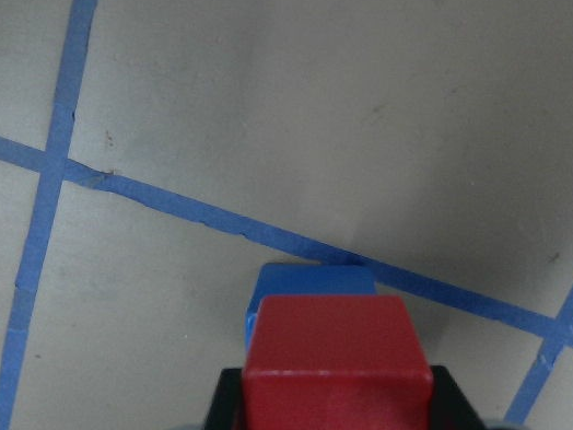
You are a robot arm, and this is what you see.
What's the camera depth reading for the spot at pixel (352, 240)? ~8.7 inches
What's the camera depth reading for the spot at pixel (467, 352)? ~9.2 inches
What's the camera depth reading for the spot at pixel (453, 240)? ~8.6 inches
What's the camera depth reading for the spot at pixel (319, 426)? ~5.4 inches
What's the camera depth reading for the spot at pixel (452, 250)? ~8.7 inches
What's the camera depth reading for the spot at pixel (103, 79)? ~8.3 inches
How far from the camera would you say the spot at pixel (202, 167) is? ~8.6 inches
